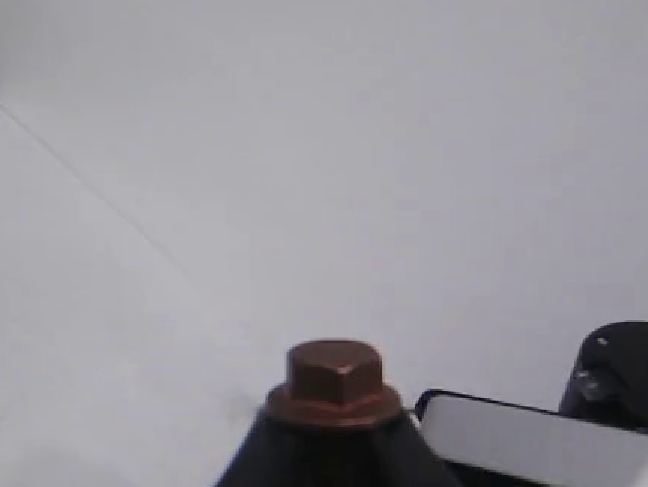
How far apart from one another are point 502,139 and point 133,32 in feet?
1.088

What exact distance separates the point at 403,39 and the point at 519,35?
8.8 centimetres

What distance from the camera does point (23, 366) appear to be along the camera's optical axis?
501mm

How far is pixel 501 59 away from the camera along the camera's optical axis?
1.890 feet

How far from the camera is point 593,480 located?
180 millimetres

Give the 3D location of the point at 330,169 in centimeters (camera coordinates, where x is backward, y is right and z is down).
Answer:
(-63.8, 0.5, -6.5)

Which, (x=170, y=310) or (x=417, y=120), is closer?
(x=417, y=120)

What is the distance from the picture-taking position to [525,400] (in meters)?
0.654

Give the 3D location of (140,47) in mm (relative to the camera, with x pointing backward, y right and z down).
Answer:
(-651, -162, -173)

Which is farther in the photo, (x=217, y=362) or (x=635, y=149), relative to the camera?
(x=217, y=362)

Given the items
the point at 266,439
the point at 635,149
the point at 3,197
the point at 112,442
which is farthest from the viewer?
the point at 3,197

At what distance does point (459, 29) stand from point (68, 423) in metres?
0.407

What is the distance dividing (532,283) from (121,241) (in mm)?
390

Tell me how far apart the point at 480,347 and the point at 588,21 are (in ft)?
0.916

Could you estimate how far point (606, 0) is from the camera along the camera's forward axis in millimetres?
547

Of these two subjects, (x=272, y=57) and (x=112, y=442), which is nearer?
(x=112, y=442)

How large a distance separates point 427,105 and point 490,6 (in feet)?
0.285

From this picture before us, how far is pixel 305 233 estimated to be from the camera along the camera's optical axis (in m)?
0.661

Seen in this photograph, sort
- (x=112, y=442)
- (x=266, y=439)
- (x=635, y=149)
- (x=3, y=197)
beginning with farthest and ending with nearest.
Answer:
1. (x=3, y=197)
2. (x=635, y=149)
3. (x=112, y=442)
4. (x=266, y=439)

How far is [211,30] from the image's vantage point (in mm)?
630

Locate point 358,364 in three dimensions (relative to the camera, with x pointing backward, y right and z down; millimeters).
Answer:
(-105, 5, 17)

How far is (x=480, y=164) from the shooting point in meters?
0.603

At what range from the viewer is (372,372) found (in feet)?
0.354
